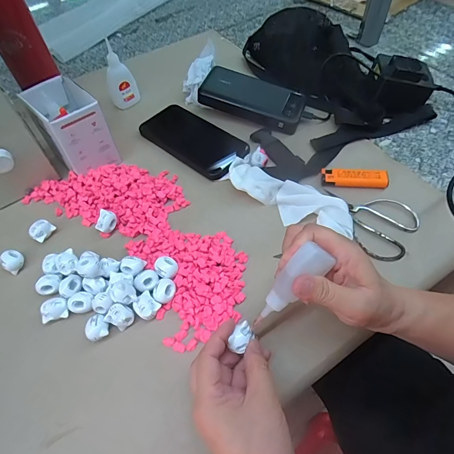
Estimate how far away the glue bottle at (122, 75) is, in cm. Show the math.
Edge pixels: (104, 37), (129, 107)
Physical span ≈ 11.6 cm
Span in the image = √((129 − 104)² + (107 − 37)²) = 74 px
Focal length ≈ 330 px
Distance from the camera = focal length × physical span / span in the image = 330 × 11.6 / 74 = 51.7 cm
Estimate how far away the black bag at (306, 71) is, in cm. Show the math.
Edge pixels: (247, 40), (385, 115)
Physical span ≈ 25.8 cm
Span in the image = √((385 − 247)² + (115 − 40)²) = 157 px
Distance from the camera = focal length × physical span / span in the image = 330 × 25.8 / 157 = 54.2 cm
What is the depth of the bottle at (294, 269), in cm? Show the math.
Edge pixels: (254, 325), (327, 252)
Physical span ≈ 8.4 cm
Span in the image = √((327 − 254)² + (325 − 252)²) = 103 px
Distance from the camera = focal length × physical span / span in the image = 330 × 8.4 / 103 = 26.9 cm
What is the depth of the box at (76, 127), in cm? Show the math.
Edge pixels: (45, 80), (104, 165)
Physical span ≈ 13.6 cm
Span in the image = √((104 − 45)² + (165 − 80)²) = 103 px
Distance from the camera = focal length × physical span / span in the image = 330 × 13.6 / 103 = 43.6 cm
